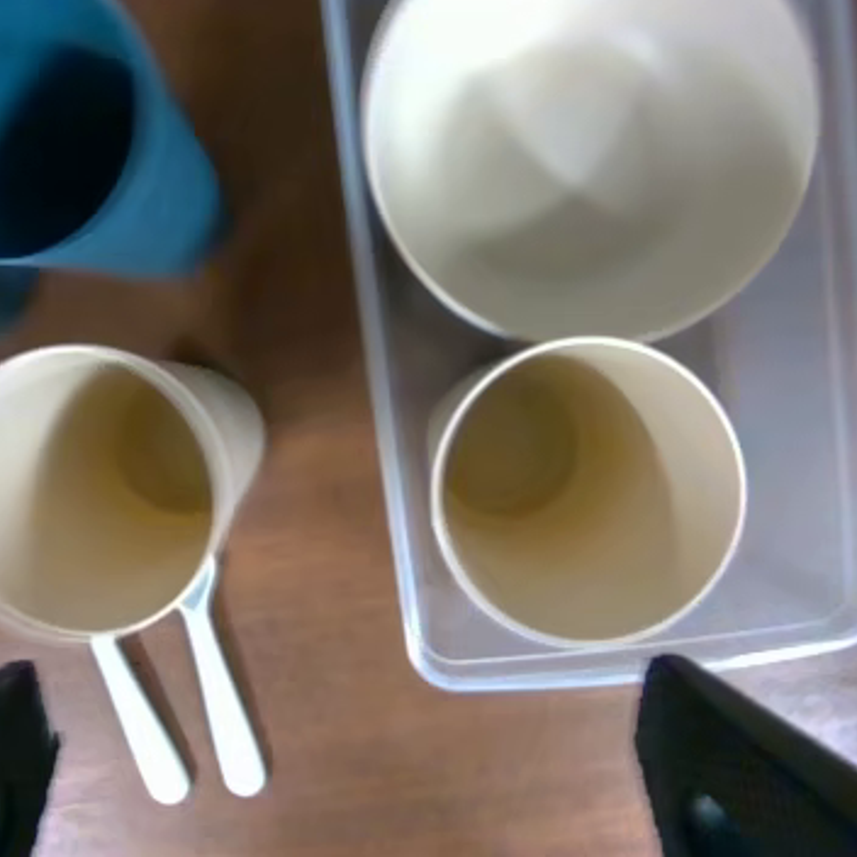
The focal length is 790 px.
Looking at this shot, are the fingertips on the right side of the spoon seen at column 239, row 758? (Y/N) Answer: Y
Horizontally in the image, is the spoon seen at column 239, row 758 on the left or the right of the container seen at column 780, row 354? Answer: left
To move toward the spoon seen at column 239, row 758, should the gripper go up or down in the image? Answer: down
